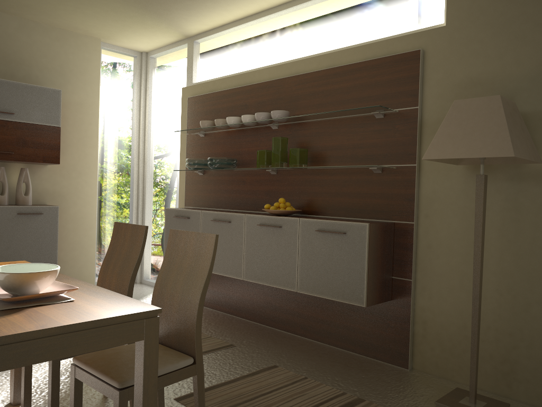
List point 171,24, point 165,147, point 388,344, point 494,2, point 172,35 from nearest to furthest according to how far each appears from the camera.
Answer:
1. point 494,2
2. point 388,344
3. point 171,24
4. point 172,35
5. point 165,147

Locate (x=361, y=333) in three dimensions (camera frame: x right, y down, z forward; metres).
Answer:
(0.69, 0.99, 3.60)

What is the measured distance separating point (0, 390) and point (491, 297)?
9.98ft

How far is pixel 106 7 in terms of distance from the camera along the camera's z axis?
4625 mm

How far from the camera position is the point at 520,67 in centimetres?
286

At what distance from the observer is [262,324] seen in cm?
435

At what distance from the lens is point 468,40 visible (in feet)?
10.1

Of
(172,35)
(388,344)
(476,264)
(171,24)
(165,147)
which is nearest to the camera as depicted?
(476,264)

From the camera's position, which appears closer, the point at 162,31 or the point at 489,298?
the point at 489,298

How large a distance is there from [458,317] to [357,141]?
57.5 inches

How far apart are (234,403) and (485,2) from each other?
2.92 m

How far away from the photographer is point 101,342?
1.52m

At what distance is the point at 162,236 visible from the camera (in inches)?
229

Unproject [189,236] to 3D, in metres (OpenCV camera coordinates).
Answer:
(-0.39, 0.16, 2.28)

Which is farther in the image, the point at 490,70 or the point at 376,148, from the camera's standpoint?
the point at 376,148

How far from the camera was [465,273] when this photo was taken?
10.1 feet

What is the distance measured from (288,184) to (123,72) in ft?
10.1

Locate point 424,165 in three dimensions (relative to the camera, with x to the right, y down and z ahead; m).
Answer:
(1.08, -0.27, 3.29)

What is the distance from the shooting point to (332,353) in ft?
11.9

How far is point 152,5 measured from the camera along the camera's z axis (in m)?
4.52

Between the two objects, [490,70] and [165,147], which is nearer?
[490,70]

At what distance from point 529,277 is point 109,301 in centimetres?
240

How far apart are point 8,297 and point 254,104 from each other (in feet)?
10.3
